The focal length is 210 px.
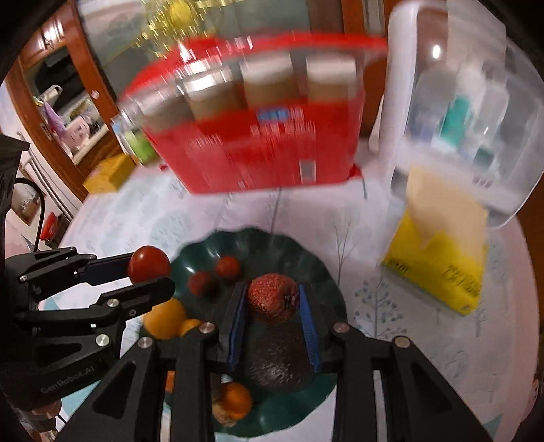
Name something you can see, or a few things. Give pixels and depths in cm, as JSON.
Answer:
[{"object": "strawberry", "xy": [272, 298], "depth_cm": 11.2}]

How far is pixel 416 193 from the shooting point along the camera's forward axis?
0.557 feet

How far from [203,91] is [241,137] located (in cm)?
7.1

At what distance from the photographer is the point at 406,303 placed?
0.192 m

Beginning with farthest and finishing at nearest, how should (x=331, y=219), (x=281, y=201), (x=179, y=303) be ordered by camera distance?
(x=281, y=201) > (x=331, y=219) > (x=179, y=303)

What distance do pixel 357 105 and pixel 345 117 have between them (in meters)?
0.021

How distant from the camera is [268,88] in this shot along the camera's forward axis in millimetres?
173

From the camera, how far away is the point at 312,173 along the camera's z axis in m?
0.278

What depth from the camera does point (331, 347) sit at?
0.071 metres

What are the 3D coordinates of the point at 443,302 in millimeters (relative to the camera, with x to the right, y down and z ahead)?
(200, 80, 173)

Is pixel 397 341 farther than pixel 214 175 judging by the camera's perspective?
No

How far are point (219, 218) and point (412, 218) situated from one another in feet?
0.838

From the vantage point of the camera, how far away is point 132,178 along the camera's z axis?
0.432 meters

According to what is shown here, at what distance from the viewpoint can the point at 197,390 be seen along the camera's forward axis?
1.86 inches

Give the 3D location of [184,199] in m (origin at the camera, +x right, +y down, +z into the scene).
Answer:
(-0.157, -0.062, 0.342)

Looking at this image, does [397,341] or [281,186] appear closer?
[397,341]

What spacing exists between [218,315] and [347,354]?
63 mm

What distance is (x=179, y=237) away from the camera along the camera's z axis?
0.296 meters
